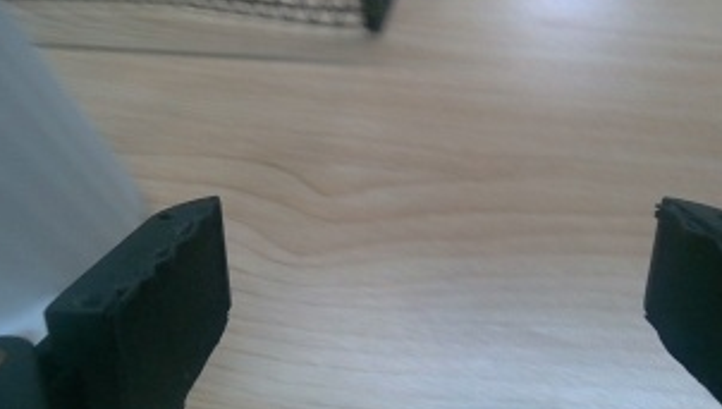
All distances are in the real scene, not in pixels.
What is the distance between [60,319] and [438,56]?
19.3 centimetres

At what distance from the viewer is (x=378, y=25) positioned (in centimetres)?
23.9

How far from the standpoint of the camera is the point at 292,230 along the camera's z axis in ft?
0.601

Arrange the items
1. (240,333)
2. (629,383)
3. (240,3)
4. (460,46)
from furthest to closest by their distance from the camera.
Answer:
(240,3), (460,46), (240,333), (629,383)

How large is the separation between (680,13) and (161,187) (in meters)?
0.232

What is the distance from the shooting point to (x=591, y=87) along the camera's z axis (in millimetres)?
202

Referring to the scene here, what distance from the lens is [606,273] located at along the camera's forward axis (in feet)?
0.517

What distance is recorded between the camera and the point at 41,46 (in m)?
0.270

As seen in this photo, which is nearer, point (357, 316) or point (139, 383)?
point (139, 383)

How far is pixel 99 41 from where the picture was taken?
0.265 meters

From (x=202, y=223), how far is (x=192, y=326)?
0.62 inches

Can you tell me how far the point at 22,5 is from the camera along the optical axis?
29.6 cm

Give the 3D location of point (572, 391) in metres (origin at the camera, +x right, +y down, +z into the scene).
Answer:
(0.058, 0.051, 0.140)

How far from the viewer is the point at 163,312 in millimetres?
73

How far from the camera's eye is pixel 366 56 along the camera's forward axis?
0.758 ft

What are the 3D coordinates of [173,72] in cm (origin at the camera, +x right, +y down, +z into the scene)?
(-8.6, -6.1, 24.3)

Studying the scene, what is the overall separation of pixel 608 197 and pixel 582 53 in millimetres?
74

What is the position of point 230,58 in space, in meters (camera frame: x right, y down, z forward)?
(-0.060, -0.068, 0.243)

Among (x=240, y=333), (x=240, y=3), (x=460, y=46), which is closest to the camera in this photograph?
(x=240, y=333)

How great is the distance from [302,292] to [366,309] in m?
0.022

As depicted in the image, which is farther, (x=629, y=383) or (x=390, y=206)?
(x=390, y=206)

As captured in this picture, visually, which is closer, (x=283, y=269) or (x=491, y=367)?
(x=491, y=367)

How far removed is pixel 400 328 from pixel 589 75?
130mm
